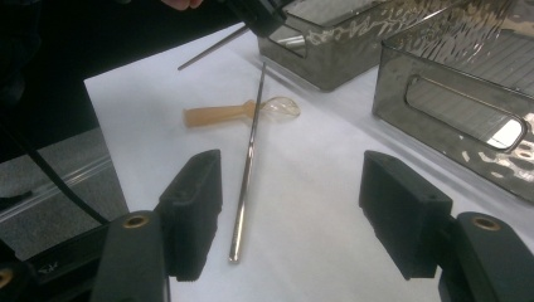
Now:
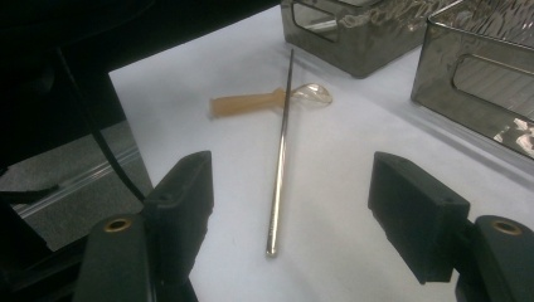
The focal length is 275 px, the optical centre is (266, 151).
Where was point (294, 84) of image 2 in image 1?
[264, 97]
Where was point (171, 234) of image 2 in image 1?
on the gripper
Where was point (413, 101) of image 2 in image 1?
[374, 115]
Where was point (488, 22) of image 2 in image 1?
[440, 43]
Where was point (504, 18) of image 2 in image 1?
[456, 39]
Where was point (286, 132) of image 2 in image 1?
[255, 143]
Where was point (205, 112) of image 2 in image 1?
[178, 122]
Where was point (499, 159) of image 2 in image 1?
[445, 170]
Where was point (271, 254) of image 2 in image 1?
[234, 261]
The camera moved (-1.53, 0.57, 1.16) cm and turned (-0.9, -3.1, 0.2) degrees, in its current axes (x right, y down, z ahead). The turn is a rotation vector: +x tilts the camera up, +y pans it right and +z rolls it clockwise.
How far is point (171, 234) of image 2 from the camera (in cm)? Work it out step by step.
Match in image 1: it moves with the camera, so can't triangulate
Depth ≈ 6.8 cm
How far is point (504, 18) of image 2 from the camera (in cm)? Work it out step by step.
Match in image 1: (456, 39)
Lens distortion: small
Without the rotation = (456, 39) rotated by (0.9, 3.1, -0.2) degrees = (480, 29)
Disparity in x = 480 - 504 = -24 px
Pixels from centre = 480 - 266 = 214 px
Depth = (focal length * move right - pixels from centre * move ahead) / disparity = (275 * (-1.53) - 214 * 1.16) / (-24) = (-420.75 - 248.24) / (-24) = -668.99 / (-24) = 27.9 cm
